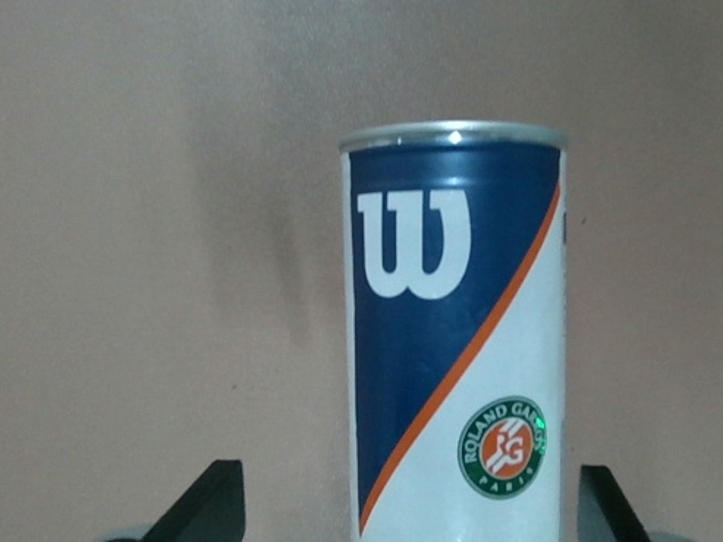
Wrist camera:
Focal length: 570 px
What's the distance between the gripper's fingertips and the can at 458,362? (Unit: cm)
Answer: 4.2cm
